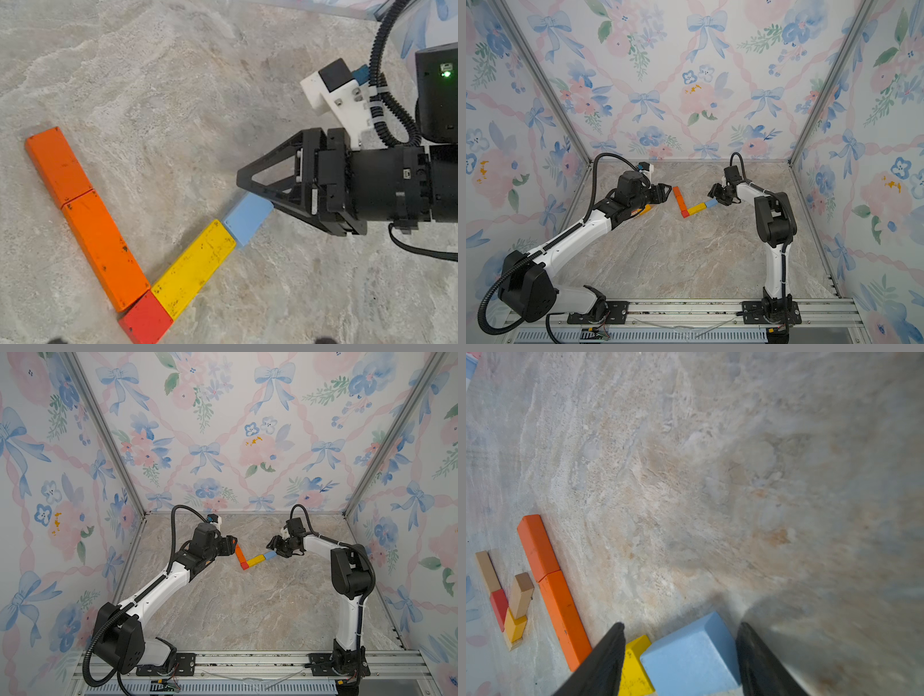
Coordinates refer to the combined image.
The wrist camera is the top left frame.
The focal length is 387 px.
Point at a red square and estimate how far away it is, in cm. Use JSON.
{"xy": [144, 321], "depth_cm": 29.6}
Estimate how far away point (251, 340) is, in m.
0.342
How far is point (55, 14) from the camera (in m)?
0.400
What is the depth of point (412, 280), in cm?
46.4
